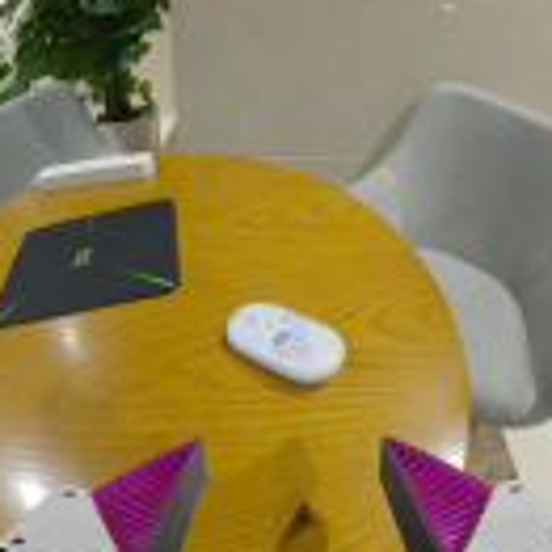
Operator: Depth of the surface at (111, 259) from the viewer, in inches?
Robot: 16.7 in
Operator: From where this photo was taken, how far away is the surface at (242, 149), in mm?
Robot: 1049 mm
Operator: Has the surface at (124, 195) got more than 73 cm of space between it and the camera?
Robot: no
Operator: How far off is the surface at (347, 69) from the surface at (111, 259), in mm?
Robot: 835 mm
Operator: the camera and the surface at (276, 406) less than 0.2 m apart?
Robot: no
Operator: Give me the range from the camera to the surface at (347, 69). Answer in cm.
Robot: 90.4 cm
